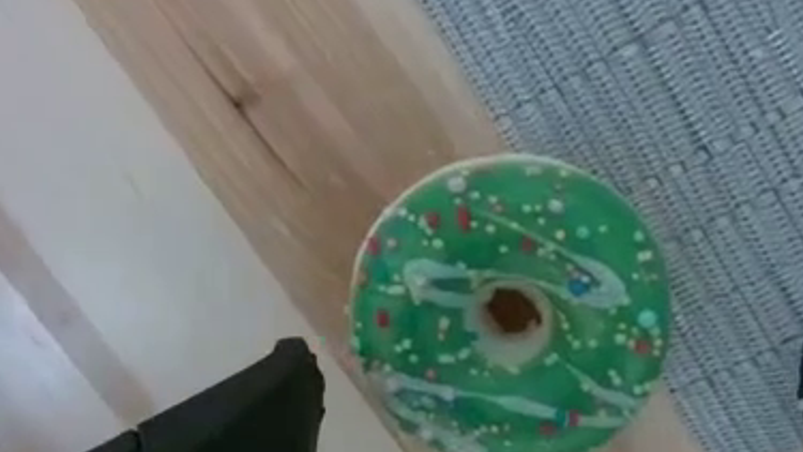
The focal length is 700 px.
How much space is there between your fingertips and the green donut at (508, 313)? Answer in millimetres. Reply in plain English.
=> Straight-line range from the fingertips to the green donut at (508, 313): 14 mm.
